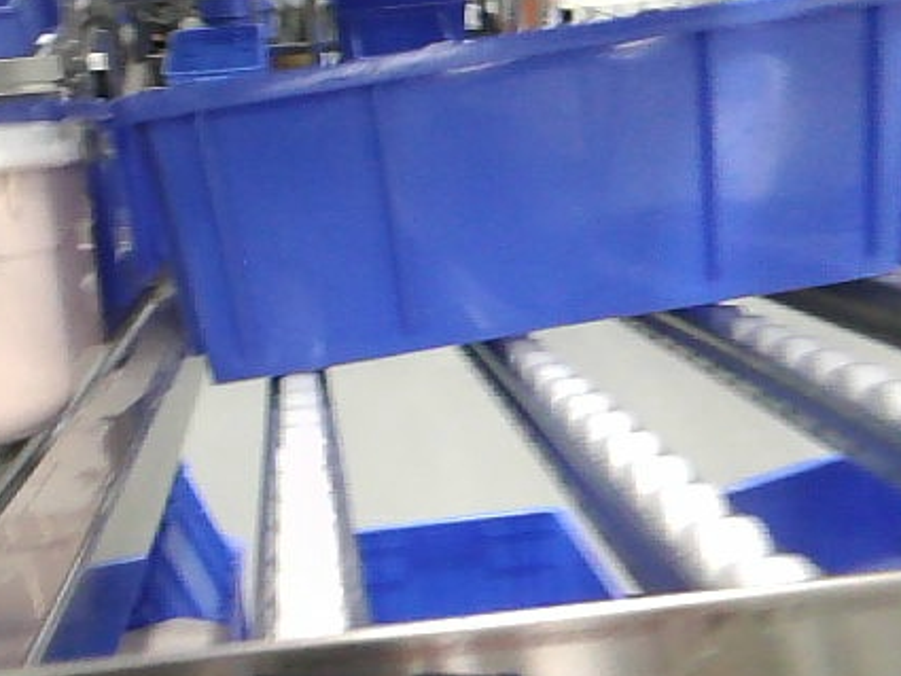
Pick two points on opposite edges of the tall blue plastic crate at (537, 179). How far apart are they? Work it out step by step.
True size ≈ 16.7 cm
Endpoints: (514, 37), (561, 323)
Apparent size = sqrt((561 - 514)^2 + (323 - 37)^2) = 290 px
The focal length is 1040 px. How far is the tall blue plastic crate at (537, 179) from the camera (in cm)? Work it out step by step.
Distance = focal length * true size / apparent size = 1040 * 16.7 / 290 = 59.9 cm
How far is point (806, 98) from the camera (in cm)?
60.0
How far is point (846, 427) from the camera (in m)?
0.523
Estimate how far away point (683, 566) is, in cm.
36.9
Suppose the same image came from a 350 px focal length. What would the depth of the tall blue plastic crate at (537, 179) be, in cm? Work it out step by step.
Distance = focal length * true size / apparent size = 350 * 16.7 / 290 = 20.2 cm
